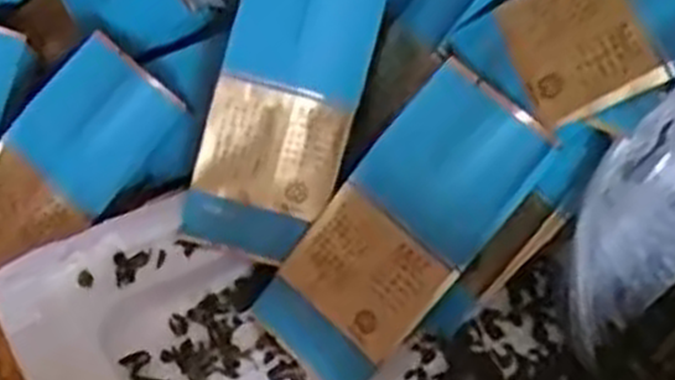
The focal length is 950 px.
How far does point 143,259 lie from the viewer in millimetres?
377

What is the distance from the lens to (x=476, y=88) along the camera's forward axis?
1.167 feet

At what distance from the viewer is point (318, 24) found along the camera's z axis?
14.82 inches

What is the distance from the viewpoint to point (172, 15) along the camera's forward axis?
1.338ft

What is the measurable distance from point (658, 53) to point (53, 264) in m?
0.235

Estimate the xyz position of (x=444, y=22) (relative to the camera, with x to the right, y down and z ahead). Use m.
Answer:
(0.042, -0.066, 0.379)

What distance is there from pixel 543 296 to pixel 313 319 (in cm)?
10.2

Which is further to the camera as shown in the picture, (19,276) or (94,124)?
(94,124)

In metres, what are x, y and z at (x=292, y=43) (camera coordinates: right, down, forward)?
(-0.018, -0.057, 0.373)

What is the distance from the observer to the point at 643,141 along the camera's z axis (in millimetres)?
353

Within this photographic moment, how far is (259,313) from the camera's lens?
1.264 ft

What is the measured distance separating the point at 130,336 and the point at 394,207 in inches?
4.52

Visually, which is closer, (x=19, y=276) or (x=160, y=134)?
(x=19, y=276)

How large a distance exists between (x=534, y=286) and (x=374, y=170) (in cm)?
9.8

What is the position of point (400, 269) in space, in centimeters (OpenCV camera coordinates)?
(2.4, 3.0, 36.4)

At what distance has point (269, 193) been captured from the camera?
37.5 cm

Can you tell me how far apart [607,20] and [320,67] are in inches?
4.28

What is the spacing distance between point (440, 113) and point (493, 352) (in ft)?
0.339

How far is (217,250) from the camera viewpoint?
38.2 cm

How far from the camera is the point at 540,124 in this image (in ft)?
1.154
